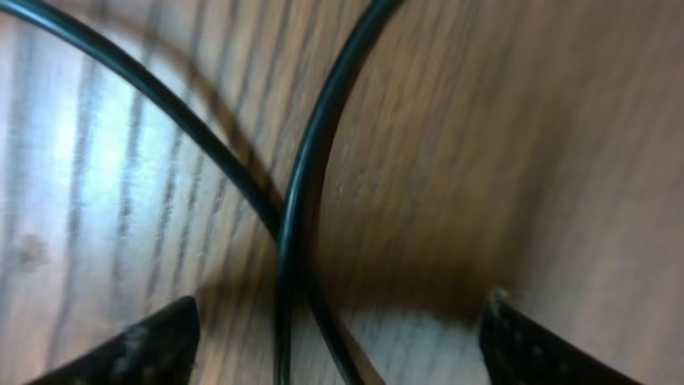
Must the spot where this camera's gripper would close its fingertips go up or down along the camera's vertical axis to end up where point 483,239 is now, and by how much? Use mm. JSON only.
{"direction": "up", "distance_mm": 22}

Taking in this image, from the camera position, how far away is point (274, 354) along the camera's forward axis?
0.10 m

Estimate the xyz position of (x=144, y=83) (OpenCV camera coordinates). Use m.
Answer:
(-0.046, -0.025, 0.079)

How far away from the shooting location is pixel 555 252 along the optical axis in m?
0.09

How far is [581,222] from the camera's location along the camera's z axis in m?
0.09

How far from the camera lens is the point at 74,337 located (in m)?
0.10

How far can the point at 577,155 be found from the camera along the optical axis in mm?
86

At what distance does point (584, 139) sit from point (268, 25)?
80mm

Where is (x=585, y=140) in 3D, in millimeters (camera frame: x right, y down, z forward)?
(60, -13, 85)

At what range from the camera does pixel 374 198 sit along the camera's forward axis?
0.291ft

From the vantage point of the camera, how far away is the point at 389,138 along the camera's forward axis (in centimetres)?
8.5

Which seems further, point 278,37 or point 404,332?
point 404,332

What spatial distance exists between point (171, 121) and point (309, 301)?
0.190 feet

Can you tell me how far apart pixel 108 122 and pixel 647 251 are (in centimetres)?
14.3

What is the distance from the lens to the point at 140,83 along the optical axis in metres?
0.08

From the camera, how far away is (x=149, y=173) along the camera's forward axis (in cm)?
8.7

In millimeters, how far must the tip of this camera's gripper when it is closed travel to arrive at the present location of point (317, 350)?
14

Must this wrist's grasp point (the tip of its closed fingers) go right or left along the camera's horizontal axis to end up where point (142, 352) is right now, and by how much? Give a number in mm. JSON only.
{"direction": "left", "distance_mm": 40}

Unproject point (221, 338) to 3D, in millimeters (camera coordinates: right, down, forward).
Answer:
(-35, 42, 99)

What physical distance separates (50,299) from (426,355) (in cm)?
10.8

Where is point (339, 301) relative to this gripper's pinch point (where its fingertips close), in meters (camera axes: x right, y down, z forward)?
(0.000, -0.004, 0.001)

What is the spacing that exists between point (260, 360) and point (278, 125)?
6.8cm

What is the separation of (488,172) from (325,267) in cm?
4.9
